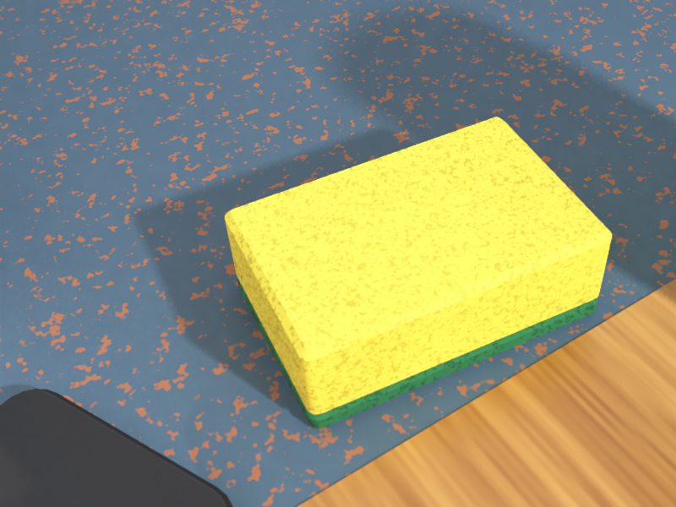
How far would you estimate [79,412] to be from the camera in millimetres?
249

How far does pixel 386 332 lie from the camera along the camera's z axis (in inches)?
9.18

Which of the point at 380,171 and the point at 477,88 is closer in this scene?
the point at 380,171

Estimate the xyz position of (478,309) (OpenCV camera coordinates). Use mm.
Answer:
(37, 15, 244)

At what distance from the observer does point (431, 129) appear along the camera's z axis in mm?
335

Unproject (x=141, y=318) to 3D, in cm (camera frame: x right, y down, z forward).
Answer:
(-6.0, 2.0, 28.2)

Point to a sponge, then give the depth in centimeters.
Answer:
(414,267), 24.4 centimeters

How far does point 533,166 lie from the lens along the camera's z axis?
0.268 m

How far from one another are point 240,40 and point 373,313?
186mm

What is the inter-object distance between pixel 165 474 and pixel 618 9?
266 mm

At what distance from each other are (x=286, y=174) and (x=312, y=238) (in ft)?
0.243

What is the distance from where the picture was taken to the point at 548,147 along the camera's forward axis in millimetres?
324

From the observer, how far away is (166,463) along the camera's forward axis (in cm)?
23.7

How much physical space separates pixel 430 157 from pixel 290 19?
0.143 metres

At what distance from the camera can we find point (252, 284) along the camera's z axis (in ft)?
0.848

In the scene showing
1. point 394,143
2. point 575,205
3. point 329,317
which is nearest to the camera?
point 329,317

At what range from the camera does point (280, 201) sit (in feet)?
0.867

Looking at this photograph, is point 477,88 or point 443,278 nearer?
point 443,278
